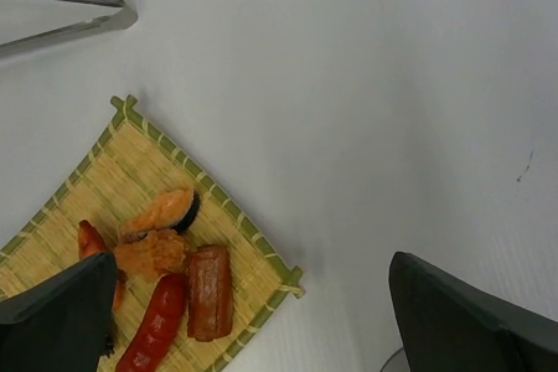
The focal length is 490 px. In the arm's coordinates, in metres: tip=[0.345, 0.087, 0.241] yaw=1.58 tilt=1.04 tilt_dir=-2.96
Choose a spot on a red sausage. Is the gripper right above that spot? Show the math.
Red sausage: pixel (156, 332)
Where the gripper would land: (341, 268)
Error right in the picture ≈ -0.137 m
Error up in the picture ≈ -0.048 m
Picture right, in the arm's axes = (cos(yaw), sin(yaw)) = (cos(1.58), sin(1.58)) = (-0.009, 1.000)
Picture up, in the arm's axes = (-sin(yaw), cos(yaw)) = (-1.000, -0.009)
Move = error right · picture right + error up · picture up = -0.137 · (-0.009, 1.000) + (-0.048) · (-1.000, -0.009) = (0.049, -0.137) m
Goal = tip + move = (0.345, 0.087) + (0.049, -0.137) = (0.394, -0.050) m
Length of the move = √(0.049² + (-0.137)²) = 0.145 m
Lined up (within 0.02 m)? 0.145 ≥ 0.02, so no
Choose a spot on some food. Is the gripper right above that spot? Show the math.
Food: pixel (208, 264)
Where the gripper would land: (341, 268)
Error right in the picture ≈ -0.097 m
Error up in the picture ≈ 0.004 m
Picture right, in the arm's axes = (cos(yaw), sin(yaw)) = (cos(1.58), sin(1.58)) = (-0.009, 1.000)
Picture up, in the arm's axes = (-sin(yaw), cos(yaw)) = (-1.000, -0.009)
Move = error right · picture right + error up · picture up = -0.097 · (-0.009, 1.000) + 0.004 · (-1.000, -0.009) = (-0.003, -0.097) m
Goal = tip + move = (0.345, 0.087) + (-0.003, -0.097) = (0.342, -0.010) m
Length of the move = √((-0.003)² + (-0.097)²) = 0.097 m
Lined up (within 0.02 m)? 0.097 ≥ 0.02, so no
